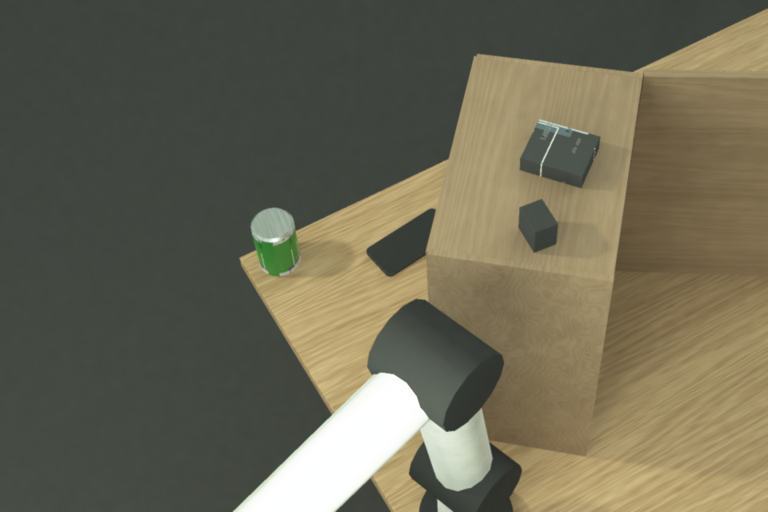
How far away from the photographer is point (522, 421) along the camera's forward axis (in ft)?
6.42

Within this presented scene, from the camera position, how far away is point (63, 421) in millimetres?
3041

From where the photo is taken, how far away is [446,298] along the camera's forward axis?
1.73 metres

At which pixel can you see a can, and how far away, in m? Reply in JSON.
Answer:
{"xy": [276, 242], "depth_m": 2.155}

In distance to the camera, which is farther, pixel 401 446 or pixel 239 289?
pixel 239 289

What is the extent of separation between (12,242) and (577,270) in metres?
2.13

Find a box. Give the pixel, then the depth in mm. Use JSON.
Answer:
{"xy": [559, 154], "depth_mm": 1701}

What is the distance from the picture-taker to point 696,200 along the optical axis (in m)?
2.03

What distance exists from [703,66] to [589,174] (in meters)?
0.87

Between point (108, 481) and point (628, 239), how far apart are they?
4.703 feet

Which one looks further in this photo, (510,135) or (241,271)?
(241,271)

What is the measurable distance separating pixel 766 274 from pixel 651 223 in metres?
0.25

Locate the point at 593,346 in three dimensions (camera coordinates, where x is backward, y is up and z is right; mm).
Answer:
(-1741, -123, 286)

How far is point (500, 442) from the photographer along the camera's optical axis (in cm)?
202.8

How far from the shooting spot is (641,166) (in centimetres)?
197.0

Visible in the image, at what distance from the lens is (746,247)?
2.12 metres

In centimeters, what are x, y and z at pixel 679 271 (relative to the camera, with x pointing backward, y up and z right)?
(-219.0, -2.7, 50.8)

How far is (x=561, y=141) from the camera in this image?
171.4 cm
